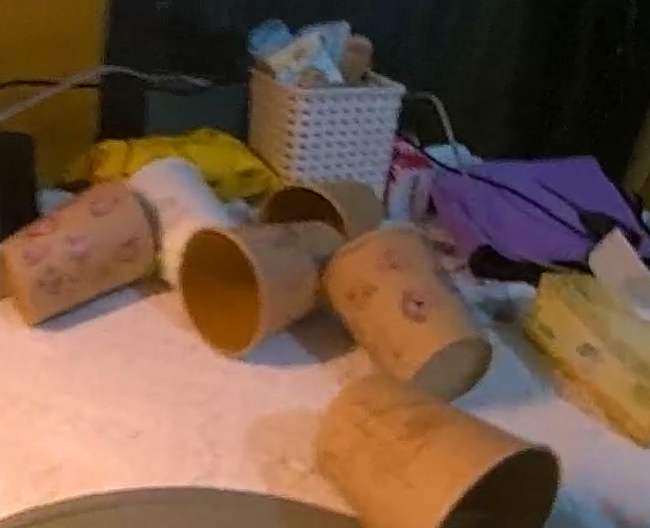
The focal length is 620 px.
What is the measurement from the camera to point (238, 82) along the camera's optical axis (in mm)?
511

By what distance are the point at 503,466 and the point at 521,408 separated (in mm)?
114

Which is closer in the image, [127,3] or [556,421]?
[556,421]

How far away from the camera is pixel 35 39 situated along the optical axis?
357 mm

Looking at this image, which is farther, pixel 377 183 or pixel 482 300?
pixel 377 183

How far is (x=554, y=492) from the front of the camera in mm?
211

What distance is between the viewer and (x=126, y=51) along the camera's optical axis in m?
0.47

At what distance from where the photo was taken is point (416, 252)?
0.33 m

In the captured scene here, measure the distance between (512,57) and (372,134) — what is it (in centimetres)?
75.2

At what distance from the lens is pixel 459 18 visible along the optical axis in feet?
3.22

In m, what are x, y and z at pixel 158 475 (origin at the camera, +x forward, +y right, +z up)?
(0.254, -0.076, -0.091)

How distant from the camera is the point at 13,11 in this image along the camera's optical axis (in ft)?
1.10

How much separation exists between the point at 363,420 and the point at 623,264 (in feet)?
0.67

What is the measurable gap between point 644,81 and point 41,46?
3.066 feet

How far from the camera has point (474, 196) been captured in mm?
500

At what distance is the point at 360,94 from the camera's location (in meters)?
0.46

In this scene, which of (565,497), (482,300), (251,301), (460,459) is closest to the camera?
(460,459)

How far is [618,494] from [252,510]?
7.23 inches

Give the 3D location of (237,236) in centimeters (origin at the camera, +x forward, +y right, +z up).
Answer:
(31.1, -4.5, 1.5)

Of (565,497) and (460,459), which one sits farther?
(565,497)

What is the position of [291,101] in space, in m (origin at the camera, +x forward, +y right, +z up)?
(0.441, -0.026, 0.121)

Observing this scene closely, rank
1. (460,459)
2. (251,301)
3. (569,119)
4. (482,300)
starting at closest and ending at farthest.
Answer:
(460,459) < (251,301) < (482,300) < (569,119)

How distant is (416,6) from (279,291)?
2.340ft
